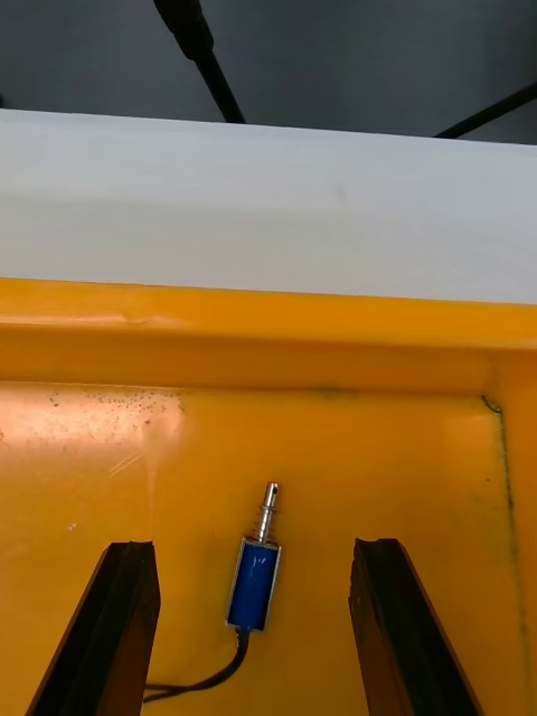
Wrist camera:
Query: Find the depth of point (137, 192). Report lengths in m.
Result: approximately 0.214 m
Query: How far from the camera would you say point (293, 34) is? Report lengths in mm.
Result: approximately 1188 mm
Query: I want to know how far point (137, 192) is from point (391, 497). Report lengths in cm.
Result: approximately 18.2 cm
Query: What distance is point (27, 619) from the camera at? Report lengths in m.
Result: approximately 0.160 m
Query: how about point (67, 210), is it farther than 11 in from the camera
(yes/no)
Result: no
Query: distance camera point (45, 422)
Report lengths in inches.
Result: approximately 7.1 in
